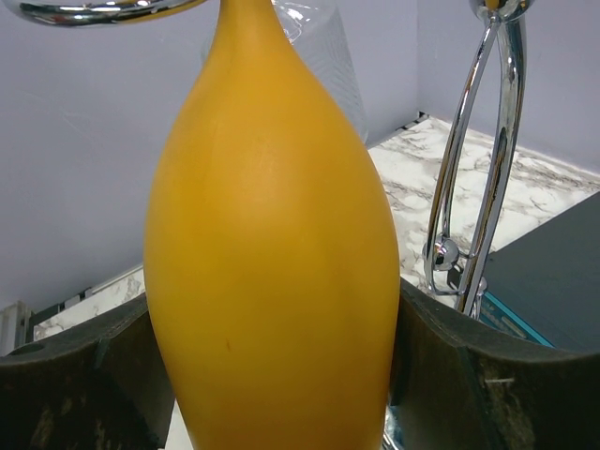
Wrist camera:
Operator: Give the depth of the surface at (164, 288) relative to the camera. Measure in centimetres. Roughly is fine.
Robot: 8
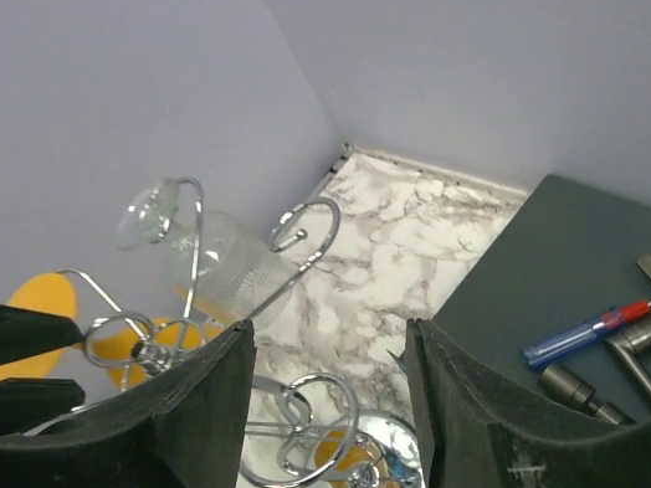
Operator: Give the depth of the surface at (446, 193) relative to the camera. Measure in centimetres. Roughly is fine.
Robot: 67
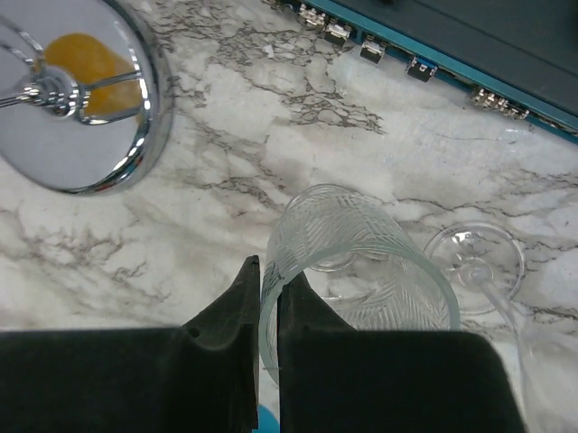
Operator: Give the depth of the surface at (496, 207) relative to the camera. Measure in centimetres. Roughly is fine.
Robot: 23
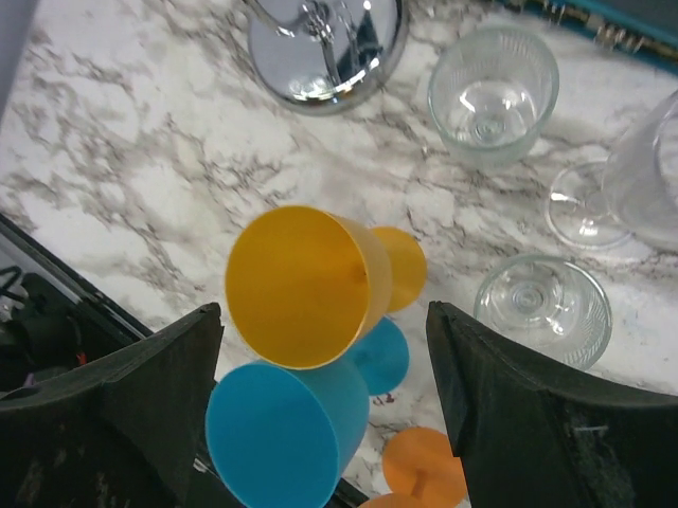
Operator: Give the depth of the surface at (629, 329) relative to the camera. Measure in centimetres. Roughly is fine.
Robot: 30
